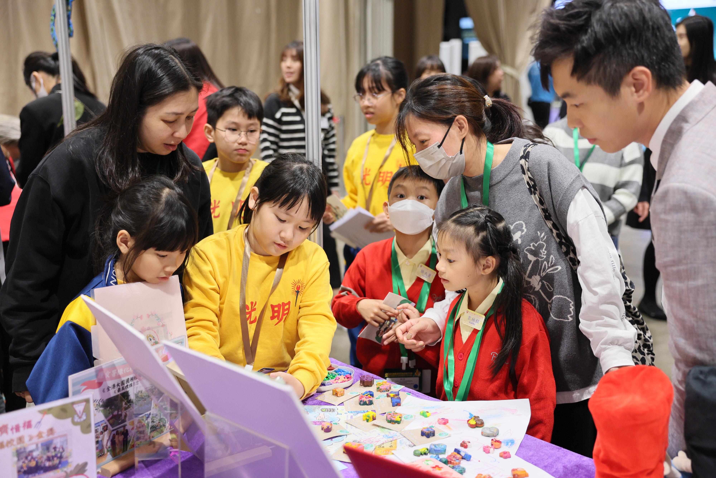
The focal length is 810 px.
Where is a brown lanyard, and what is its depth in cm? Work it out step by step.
Position in the image: (243, 301)
Edges: (247, 228), (247, 364)
Size in pixels = 364 - 228 = 136 px
Actual size: about 28.1 cm
Depth = focal length * actual size / size in pixels = 810 * 28.1 / 136 = 167.4 cm
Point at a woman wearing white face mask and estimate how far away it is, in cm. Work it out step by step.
Position in the image: (568, 209)
Edges: (445, 74), (591, 453)
Size in pixels = sqrt((591 - 445)^2 + (453 - 74)^2) = 406 px
Actual size: about 83.7 cm
Depth = focal length * actual size / size in pixels = 810 * 83.7 / 406 = 167.0 cm
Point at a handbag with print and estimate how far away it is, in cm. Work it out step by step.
Position in the image: (571, 256)
Edges: (520, 155), (653, 364)
Size in pixels = sqrt((653 - 520)^2 + (364 - 155)^2) = 248 px
Actual size: about 49.7 cm
Depth = focal length * actual size / size in pixels = 810 * 49.7 / 248 = 162.3 cm
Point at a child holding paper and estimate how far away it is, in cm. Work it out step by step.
Position in the image: (268, 282)
Edges: (257, 370), (283, 155)
Size in pixels = sqrt((283 - 257)^2 + (370 - 155)^2) = 217 px
Actual size: about 44.7 cm
Depth = focal length * actual size / size in pixels = 810 * 44.7 / 217 = 166.9 cm
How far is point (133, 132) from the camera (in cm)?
163.4
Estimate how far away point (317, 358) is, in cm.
162.3
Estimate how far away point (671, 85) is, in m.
1.25
